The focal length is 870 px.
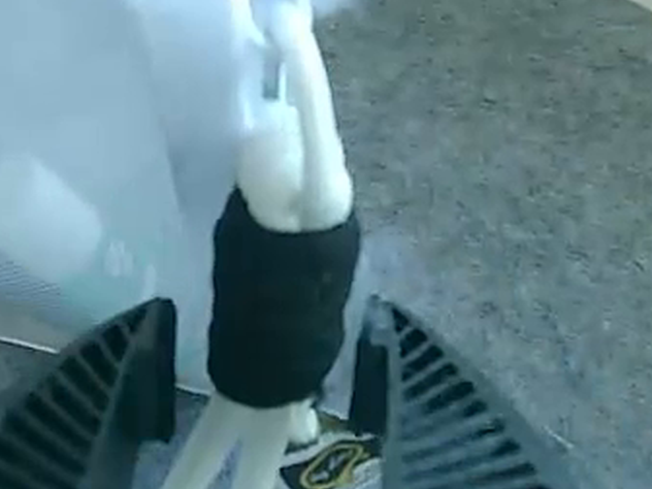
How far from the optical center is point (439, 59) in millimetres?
332

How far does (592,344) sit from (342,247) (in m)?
0.16

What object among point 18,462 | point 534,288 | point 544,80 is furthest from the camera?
point 544,80

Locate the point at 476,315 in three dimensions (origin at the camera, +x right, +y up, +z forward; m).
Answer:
(0.041, -0.019, 0.250)

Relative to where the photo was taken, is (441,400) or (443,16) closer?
(441,400)

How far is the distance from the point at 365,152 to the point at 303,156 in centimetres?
19.5

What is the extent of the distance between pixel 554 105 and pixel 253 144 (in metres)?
0.25

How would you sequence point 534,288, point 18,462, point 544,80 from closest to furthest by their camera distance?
point 18,462 → point 534,288 → point 544,80

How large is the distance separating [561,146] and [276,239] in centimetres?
22.5

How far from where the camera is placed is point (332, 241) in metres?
0.10

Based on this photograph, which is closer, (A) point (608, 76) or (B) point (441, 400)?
(B) point (441, 400)

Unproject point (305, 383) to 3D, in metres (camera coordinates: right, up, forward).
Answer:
(-0.003, -0.018, 0.119)

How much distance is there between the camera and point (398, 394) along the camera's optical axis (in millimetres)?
111

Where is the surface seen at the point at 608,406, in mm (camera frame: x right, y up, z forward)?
(72, -41, 238)

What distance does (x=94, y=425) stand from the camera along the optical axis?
0.339ft

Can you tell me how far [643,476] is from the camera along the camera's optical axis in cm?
22.7

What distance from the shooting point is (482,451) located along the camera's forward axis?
3.93 inches

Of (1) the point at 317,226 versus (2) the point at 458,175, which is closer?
(1) the point at 317,226

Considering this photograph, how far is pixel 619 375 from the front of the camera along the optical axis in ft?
0.80

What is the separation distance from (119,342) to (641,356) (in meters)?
0.17

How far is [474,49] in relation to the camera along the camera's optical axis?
34.0 cm

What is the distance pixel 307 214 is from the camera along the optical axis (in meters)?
0.10

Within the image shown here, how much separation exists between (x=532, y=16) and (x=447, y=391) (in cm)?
28.4
